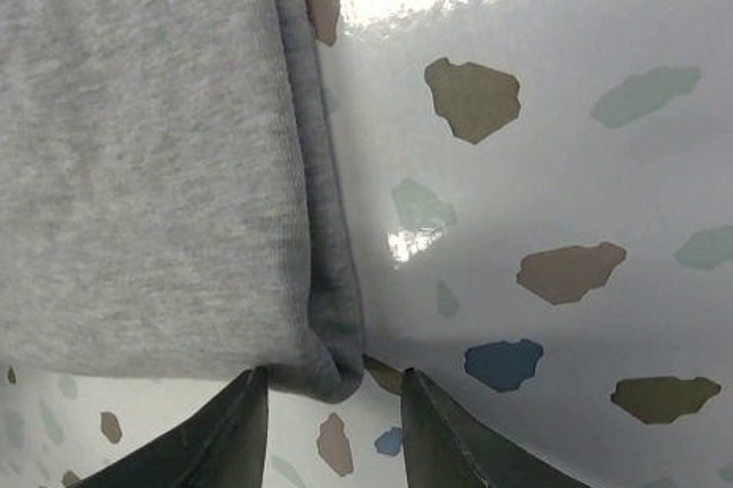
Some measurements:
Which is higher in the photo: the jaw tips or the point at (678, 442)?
The jaw tips are higher in the photo.
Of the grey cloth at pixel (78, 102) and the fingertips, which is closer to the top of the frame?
The grey cloth at pixel (78, 102) is closer to the top edge than the fingertips.
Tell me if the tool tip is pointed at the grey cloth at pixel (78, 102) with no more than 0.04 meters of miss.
No
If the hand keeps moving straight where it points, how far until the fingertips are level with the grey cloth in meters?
The grey cloth lies ahead of the gripper tips, along the gripper axis, by 0.06 meters.
